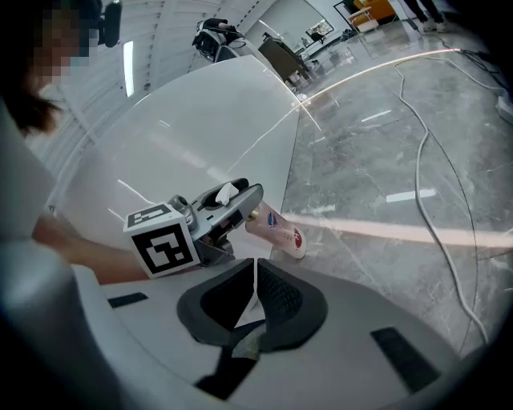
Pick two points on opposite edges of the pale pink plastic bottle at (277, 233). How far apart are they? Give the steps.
Physical span: about 6.1 cm
Endpoints: (271, 243), (287, 221)
Span in pixels = sqrt((287 - 271)^2 + (243 - 221)^2) = 27 px
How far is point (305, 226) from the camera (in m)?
0.334
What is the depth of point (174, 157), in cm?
24.5
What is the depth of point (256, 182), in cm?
39.5
